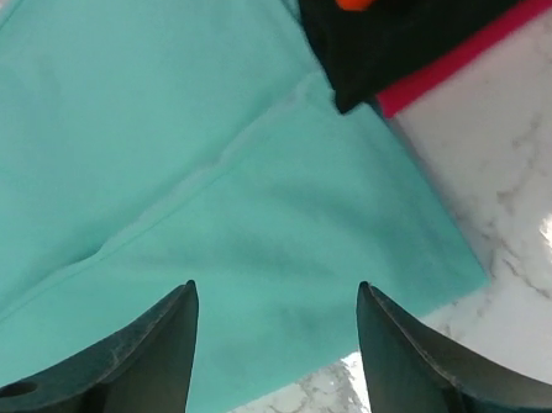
(1) To turn away from the crimson shirt at <447, 68>, should the wrist camera pan left or right?
Solution: Left.
(2) If the black shirt at <443, 6> were slid straight up to the top edge of the photo, would it still be in the right half?
Solution: Yes.
